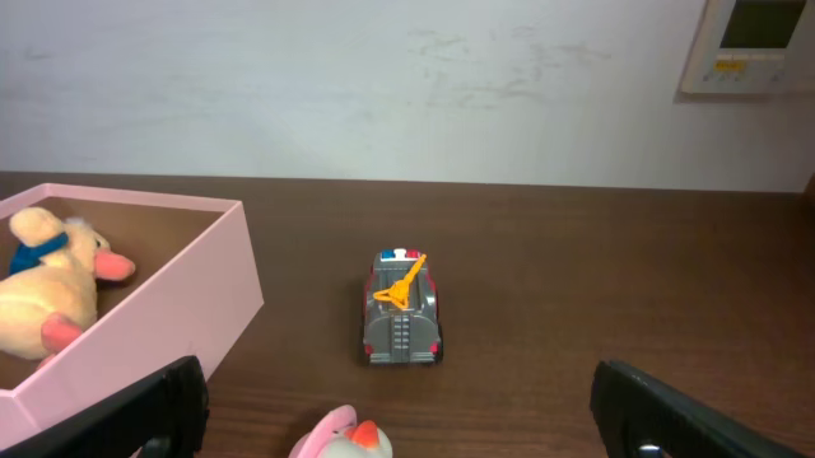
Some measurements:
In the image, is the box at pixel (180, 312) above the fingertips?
yes

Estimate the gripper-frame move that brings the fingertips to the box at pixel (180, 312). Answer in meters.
left by 0.142 / down by 0.085 / forward by 0.141

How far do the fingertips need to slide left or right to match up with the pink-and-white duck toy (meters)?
left by 0.036

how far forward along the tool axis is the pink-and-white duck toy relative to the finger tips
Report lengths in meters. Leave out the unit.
0.082

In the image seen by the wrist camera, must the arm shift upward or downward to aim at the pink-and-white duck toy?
down

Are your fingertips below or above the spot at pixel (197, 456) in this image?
above

